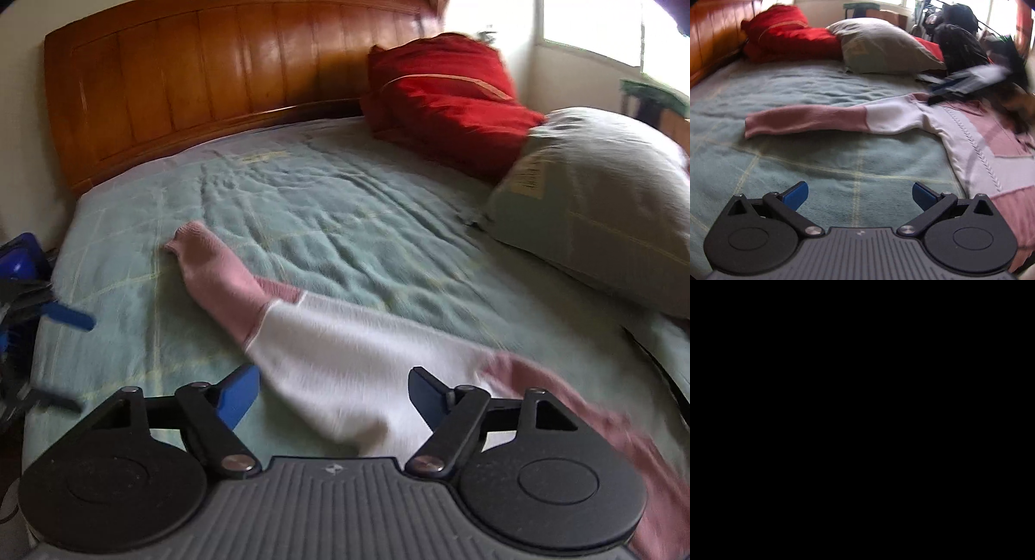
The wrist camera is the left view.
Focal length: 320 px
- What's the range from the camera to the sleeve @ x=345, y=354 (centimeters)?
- 26.0 centimeters.
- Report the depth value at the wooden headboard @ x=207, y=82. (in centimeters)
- 74.7 centimeters.
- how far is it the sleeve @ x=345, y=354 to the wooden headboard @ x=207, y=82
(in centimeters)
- 92.3 centimeters.
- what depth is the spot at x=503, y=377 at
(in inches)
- 9.2 inches.
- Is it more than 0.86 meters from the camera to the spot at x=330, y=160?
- No.
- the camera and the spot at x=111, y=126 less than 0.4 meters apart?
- No.
